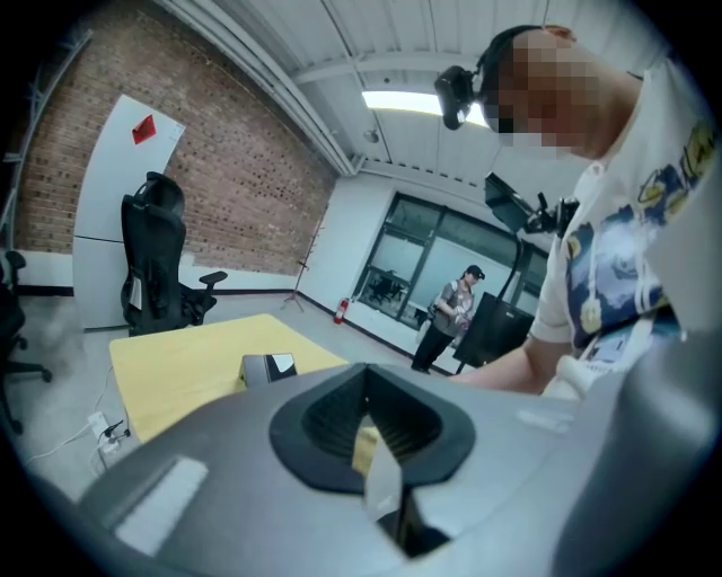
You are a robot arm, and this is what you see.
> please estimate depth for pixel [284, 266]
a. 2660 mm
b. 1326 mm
a
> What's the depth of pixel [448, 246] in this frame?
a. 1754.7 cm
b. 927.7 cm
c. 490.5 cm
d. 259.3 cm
d
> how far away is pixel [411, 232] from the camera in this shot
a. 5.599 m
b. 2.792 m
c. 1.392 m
b
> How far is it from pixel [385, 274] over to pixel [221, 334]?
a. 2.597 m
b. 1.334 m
a
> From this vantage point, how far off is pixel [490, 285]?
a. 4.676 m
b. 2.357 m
b
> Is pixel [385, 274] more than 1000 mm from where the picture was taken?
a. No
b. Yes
b
